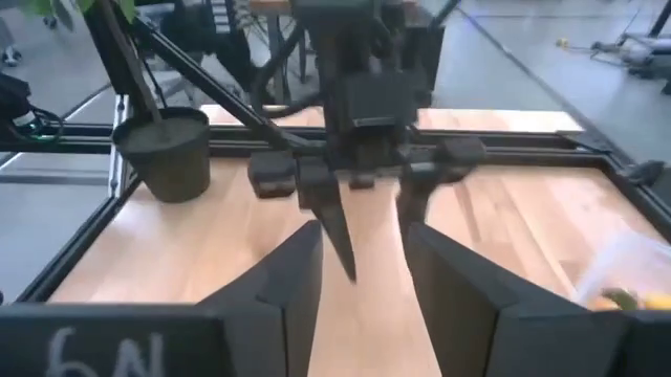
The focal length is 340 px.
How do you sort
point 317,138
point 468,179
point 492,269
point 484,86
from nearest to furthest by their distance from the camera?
point 492,269
point 468,179
point 317,138
point 484,86

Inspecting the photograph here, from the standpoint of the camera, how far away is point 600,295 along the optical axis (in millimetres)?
316

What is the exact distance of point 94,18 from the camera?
403 millimetres

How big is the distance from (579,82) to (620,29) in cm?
171.9

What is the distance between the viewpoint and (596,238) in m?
0.420

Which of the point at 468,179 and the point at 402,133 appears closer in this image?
the point at 402,133

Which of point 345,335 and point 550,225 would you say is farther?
point 550,225

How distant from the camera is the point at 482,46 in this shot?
135.45 inches

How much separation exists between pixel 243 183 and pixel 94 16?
27.4 centimetres

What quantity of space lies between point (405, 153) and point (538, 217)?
294 millimetres

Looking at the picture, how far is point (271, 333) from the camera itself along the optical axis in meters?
0.053

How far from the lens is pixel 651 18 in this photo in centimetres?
356.0

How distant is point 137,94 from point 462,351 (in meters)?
0.556

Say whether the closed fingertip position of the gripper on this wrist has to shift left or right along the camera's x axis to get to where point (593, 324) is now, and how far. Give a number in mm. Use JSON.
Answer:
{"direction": "right", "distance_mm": 19}

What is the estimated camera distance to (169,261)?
0.402 meters

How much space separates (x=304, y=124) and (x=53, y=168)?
2.046 m

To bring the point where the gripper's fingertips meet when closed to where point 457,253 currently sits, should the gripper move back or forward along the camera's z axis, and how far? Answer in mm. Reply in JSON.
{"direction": "back", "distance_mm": 30}

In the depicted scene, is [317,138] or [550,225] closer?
[550,225]

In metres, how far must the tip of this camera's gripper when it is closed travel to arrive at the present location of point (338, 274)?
0.288

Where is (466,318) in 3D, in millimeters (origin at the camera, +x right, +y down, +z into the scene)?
(27, 27, 69)

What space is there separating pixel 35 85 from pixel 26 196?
1.602m

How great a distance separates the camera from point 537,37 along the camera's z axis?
12.022ft

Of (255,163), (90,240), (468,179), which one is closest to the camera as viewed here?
(255,163)

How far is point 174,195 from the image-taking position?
1.538ft

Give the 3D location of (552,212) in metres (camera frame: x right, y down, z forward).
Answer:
(0.297, 0.035, 0.458)

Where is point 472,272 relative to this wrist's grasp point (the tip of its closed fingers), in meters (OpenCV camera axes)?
(0.018, -0.001, -0.039)

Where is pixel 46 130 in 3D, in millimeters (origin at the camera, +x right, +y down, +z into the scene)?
(-507, -99, 592)
